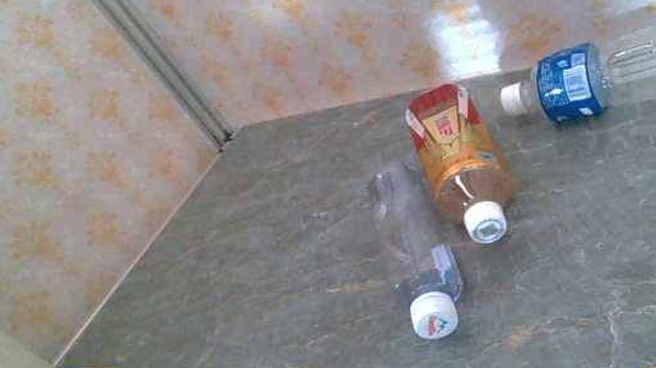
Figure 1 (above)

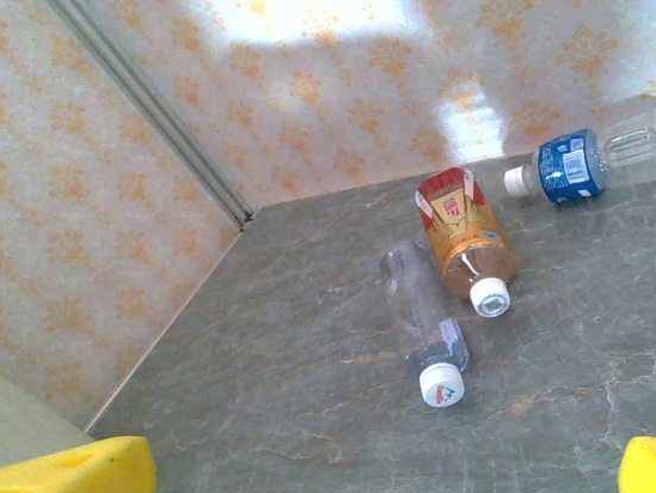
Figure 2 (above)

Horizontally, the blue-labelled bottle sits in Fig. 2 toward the right.
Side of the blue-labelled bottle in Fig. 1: right.
